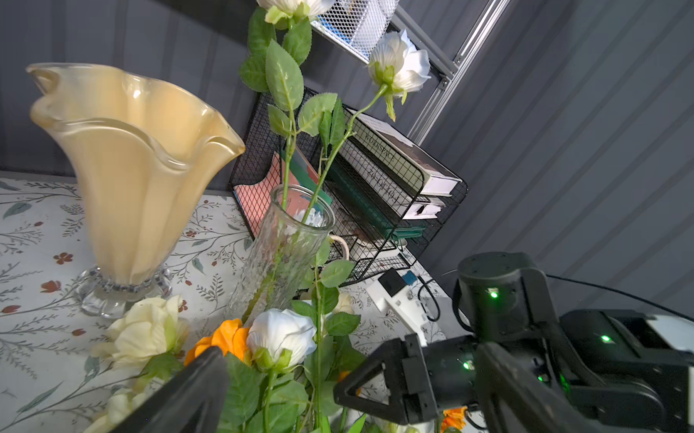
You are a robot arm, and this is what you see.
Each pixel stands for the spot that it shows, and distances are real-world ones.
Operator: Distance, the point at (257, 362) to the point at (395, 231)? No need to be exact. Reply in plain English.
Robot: That's roughly 357mm.
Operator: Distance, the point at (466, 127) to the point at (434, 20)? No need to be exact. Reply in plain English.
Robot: That's roughly 255mm.
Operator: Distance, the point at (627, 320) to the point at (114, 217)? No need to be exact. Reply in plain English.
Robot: That's roughly 447mm.
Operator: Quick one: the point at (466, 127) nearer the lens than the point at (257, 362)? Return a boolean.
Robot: False
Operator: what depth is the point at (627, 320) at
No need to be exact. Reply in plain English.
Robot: About 219mm from the camera.
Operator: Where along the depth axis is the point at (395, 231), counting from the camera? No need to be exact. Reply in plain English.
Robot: It's roughly 551mm from the lens.
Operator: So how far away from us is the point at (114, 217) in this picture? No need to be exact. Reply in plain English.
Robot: 227mm or so.
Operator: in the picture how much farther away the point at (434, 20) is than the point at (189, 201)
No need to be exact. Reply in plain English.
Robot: By about 324mm.
